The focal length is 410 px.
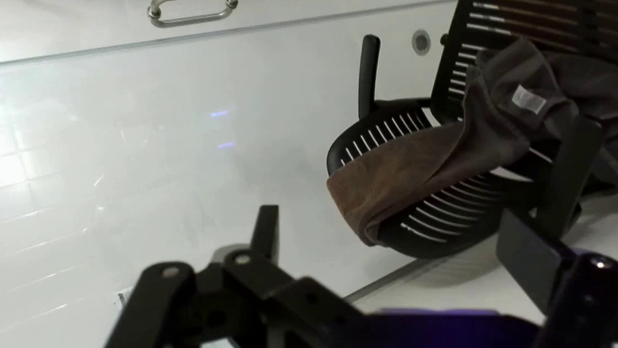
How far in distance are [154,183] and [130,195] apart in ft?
0.252

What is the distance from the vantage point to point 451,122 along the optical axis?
3.746 ft

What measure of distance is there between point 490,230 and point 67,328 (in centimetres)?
124.7

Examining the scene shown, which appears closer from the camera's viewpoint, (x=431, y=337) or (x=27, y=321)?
(x=431, y=337)

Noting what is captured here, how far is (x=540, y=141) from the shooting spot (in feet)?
3.116

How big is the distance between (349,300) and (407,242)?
0.349 meters

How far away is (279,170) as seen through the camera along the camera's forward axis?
1.367 metres

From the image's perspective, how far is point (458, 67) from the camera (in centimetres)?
112.1

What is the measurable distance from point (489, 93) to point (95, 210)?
1.152m

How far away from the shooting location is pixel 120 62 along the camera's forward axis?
1140 millimetres

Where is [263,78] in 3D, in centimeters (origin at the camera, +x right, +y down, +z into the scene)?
(-14.2, -30.1, 128.6)

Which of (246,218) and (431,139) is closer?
(431,139)

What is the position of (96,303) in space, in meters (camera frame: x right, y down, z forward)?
(-0.667, 0.407, 1.291)

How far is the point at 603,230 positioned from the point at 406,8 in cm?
98.3

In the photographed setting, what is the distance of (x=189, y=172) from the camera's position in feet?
4.243

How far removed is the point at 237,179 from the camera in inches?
52.60

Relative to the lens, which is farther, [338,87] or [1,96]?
[338,87]

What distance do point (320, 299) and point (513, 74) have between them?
98.7cm

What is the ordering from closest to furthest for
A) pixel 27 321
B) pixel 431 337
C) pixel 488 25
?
1. pixel 431 337
2. pixel 488 25
3. pixel 27 321

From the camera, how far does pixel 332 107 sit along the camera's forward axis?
4.529 feet

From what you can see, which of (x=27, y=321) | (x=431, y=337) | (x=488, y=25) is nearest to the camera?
(x=431, y=337)

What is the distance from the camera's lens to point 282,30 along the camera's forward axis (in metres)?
1.279

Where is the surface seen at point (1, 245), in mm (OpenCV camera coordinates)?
(-875, 203, 1178)
